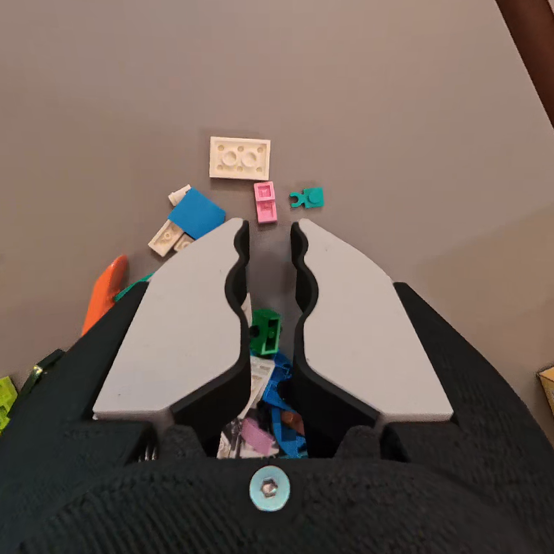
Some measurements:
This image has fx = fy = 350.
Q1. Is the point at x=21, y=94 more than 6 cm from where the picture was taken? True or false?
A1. True

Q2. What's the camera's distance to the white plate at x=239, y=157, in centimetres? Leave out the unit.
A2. 14

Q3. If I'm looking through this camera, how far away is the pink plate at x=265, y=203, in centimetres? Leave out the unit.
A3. 14

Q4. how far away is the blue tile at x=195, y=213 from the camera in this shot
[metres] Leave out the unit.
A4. 0.14

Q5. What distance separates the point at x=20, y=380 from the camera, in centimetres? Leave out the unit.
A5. 15

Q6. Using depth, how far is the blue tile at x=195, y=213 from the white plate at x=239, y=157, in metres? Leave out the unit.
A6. 0.03

